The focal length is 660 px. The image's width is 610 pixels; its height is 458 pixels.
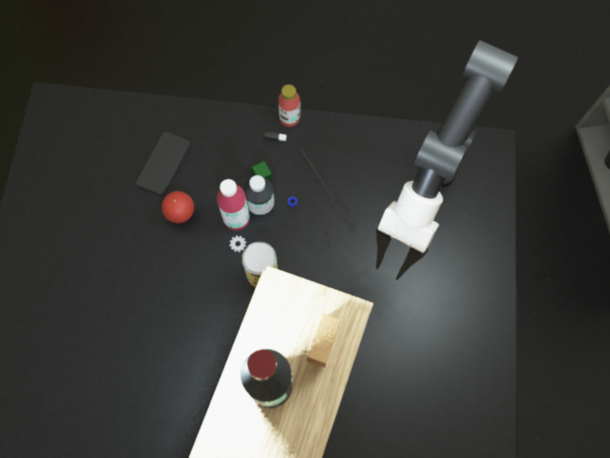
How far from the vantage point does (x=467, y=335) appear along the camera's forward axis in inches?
53.31

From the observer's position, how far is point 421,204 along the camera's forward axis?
1.062m

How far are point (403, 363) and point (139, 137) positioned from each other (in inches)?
30.19

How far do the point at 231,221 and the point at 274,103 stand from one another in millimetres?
1045

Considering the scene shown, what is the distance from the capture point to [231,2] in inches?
96.79

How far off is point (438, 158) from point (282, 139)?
21.30 inches

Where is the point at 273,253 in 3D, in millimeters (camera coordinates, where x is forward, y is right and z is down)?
(1281, -61, 49)

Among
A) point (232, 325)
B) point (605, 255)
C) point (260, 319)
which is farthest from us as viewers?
point (605, 255)

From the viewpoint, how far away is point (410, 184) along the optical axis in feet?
3.591

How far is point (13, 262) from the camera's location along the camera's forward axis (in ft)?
4.589

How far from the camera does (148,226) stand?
1.427 meters

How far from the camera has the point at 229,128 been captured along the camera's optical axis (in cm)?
150.5

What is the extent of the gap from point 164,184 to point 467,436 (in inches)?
32.39

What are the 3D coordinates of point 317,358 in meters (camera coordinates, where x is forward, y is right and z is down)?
(0.872, 0.016, 0.172)

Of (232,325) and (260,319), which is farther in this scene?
(232,325)

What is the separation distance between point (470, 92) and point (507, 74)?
0.194ft

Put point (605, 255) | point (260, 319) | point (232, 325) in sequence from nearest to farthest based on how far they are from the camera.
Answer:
point (260, 319) < point (232, 325) < point (605, 255)

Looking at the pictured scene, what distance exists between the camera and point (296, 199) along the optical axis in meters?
1.439

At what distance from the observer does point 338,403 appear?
2.930 ft

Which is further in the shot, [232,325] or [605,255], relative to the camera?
[605,255]

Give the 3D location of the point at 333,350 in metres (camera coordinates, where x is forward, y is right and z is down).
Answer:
(0.916, 0.040, 0.169)

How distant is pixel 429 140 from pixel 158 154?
688 millimetres
